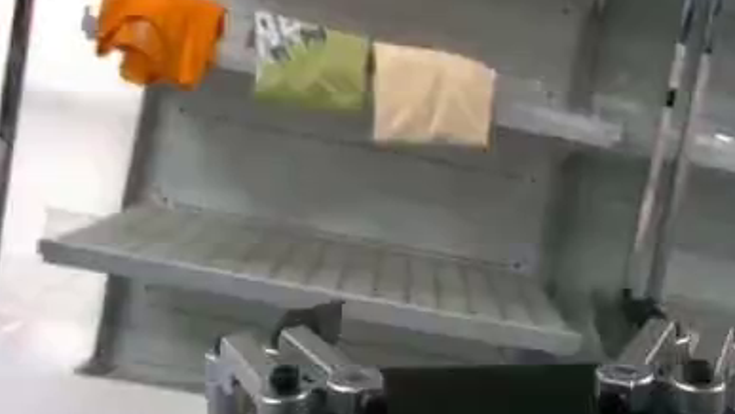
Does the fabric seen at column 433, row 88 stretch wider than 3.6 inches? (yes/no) yes
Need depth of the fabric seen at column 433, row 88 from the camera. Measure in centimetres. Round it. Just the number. 102
